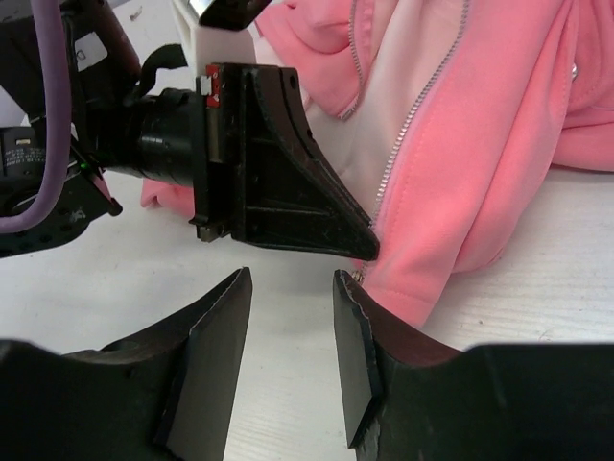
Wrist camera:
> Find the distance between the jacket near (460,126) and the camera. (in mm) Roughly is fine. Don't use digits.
One hundred ninety-seven millimetres.
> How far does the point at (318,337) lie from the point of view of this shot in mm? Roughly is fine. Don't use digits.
Two hundred seventy-five millimetres.
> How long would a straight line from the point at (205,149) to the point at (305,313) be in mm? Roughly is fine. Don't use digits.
One hundred forty-seven millimetres.
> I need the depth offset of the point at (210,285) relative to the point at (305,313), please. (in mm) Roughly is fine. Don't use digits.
Fifty-six millimetres.
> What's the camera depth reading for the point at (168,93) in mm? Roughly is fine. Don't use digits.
Two hundred twenty-seven millimetres.
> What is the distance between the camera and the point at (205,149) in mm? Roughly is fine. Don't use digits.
Two hundred millimetres.
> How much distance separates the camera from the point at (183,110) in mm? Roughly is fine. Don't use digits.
Two hundred fifteen millimetres.
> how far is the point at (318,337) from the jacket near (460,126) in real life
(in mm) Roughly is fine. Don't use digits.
One hundred seventy millimetres.
